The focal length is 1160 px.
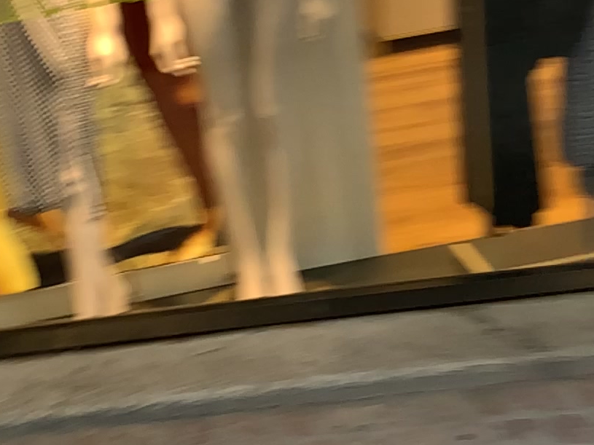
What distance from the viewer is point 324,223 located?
451 centimetres

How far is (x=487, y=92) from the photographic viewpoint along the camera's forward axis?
2.95 m

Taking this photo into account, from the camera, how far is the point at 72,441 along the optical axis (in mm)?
2405

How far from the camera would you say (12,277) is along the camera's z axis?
2.82m

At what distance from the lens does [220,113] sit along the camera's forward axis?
3.16 m

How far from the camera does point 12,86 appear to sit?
285 centimetres

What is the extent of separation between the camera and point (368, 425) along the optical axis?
2.47 m

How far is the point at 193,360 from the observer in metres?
2.57
